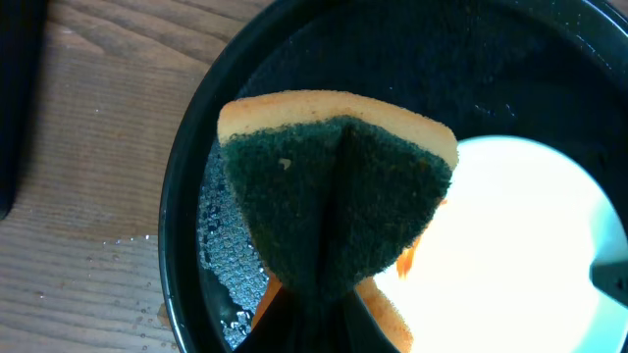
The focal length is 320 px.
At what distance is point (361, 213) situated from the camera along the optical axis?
7.0cm

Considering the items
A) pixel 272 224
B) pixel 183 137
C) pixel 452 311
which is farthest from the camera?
pixel 452 311

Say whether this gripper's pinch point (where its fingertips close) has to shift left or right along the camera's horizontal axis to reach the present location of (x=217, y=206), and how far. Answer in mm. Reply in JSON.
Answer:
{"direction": "left", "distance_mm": 61}

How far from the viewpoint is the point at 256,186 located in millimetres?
67

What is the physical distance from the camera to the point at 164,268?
17.9 centimetres

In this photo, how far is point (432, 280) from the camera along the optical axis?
21.2 cm

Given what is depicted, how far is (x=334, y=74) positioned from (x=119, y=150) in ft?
0.470

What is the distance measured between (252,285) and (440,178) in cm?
16.2

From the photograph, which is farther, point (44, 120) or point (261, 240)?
point (44, 120)

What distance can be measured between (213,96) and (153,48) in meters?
0.057

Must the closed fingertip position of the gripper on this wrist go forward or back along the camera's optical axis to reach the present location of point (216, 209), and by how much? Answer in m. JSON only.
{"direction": "forward", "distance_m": 0.102}

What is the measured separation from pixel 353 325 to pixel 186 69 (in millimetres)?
191

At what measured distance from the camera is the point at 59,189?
191mm

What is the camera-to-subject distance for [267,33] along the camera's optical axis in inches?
7.50

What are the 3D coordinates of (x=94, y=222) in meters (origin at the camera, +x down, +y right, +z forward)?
(0.028, -0.136, 0.193)

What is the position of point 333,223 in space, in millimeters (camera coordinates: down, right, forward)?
(10, 4, 72)

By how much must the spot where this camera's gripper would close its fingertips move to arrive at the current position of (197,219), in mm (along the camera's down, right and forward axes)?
(-8, -72, 100)

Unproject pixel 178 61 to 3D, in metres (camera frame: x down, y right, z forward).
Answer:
(-0.073, -0.088, 0.200)

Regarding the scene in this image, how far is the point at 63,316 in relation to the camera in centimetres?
19.1

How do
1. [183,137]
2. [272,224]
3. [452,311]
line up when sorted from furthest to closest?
[452,311]
[183,137]
[272,224]

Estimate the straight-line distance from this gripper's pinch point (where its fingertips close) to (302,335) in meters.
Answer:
0.025

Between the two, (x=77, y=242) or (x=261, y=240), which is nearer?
(x=261, y=240)

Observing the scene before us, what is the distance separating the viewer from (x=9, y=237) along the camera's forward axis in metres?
0.188

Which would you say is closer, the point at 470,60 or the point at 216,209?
the point at 216,209

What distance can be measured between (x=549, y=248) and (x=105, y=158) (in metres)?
0.297

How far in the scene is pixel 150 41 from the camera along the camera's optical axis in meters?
0.198

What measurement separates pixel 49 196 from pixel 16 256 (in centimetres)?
4.0
